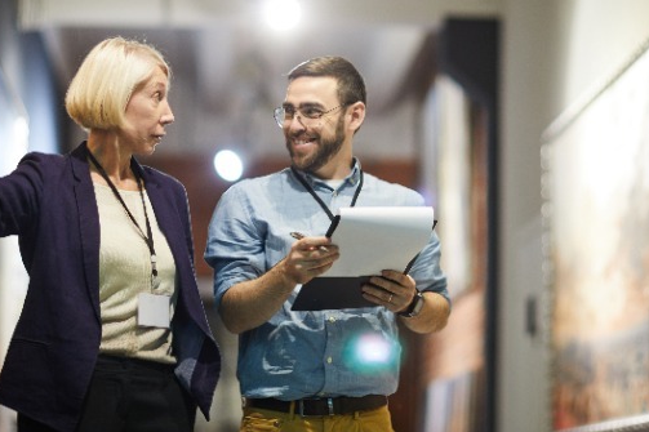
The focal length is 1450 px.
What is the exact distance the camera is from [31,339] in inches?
119

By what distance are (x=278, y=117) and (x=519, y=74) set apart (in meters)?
5.10

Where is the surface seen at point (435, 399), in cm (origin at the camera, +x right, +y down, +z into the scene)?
(76, 125, 995)

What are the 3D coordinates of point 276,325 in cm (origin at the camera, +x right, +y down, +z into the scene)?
(-11, 25, 331)

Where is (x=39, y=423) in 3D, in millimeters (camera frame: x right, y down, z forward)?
(-581, 423, 2970)

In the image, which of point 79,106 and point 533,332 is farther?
point 533,332

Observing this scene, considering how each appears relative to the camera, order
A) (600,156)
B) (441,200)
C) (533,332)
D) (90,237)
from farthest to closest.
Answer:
(441,200) → (533,332) → (600,156) → (90,237)

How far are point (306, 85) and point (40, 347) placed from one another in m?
0.87

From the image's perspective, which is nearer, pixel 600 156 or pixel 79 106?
pixel 79 106

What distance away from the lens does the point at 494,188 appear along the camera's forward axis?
28.7 feet

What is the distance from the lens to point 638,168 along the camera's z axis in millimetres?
5756

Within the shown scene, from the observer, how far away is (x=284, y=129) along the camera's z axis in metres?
3.40

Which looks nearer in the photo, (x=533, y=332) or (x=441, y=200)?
(x=533, y=332)

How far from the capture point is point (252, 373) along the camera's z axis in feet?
10.9

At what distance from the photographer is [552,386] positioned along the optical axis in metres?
7.15

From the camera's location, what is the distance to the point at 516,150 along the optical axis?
27.6ft

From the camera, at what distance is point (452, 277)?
949 centimetres

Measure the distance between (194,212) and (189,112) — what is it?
157 cm

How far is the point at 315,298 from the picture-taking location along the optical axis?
3.15 meters

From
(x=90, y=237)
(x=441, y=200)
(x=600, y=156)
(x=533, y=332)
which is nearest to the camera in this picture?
(x=90, y=237)

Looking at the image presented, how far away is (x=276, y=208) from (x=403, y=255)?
0.41 metres

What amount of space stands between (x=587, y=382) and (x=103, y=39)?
12.3 feet

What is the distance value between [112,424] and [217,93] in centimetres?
891
